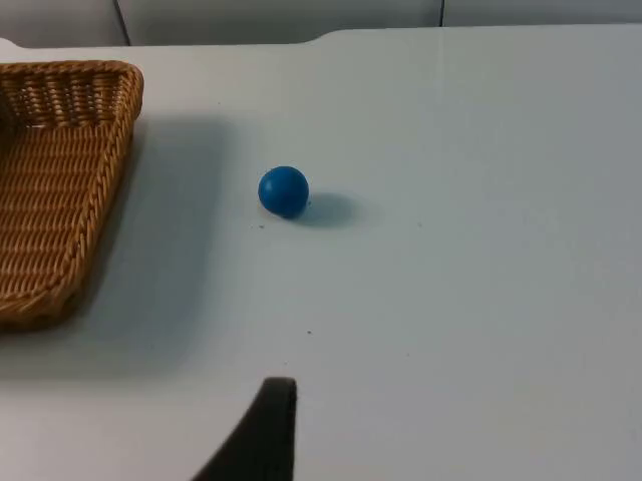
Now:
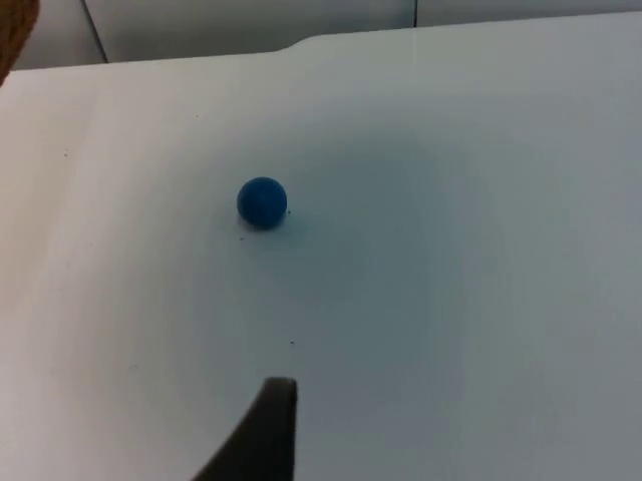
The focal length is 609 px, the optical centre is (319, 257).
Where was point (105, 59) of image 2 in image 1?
[128, 42]
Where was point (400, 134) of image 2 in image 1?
[424, 132]
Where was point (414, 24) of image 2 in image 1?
[440, 23]
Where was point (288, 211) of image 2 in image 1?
[309, 202]
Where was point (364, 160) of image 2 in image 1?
[387, 156]
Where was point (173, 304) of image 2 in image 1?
[190, 289]
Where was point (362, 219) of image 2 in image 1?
[384, 215]
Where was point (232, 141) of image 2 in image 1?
[254, 130]
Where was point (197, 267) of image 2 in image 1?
[216, 253]
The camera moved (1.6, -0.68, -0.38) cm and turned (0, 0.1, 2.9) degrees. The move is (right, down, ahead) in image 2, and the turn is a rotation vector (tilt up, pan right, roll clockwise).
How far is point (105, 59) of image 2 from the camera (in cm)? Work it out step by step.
In image 1: (128, 42)
Lens distortion: small
Without the rotation = (128, 42) rotated by (0, -0.1, -2.9) degrees = (116, 52)
Shift in x = 116 - 105 = 11 px
Pixels from centre = 116 - 319 = -203 px
Depth = (focal length × move right - pixels from centre × move ahead) / shift = (609 × 1.6 - (-203) × (-0.38)) / 11 = (974.4 - 77.14) / 11 = 897.26 / 11 = 81.6 cm
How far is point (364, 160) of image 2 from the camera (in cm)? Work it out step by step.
In image 1: (387, 156)
Lens distortion: small
Without the rotation = (387, 156) rotated by (0, -0.1, -2.9) degrees = (381, 153)
Shift in x = 381 - 364 = 17 px
Pixels from centre = 381 - 319 = 62 px
Depth = (focal length × move right - pixels from centre × move ahead) / shift = (609 × 1.6 - 62 × (-0.38)) / 17 = (974.4 - (-23.56)) / 17 = 997.96 / 17 = 58.7 cm
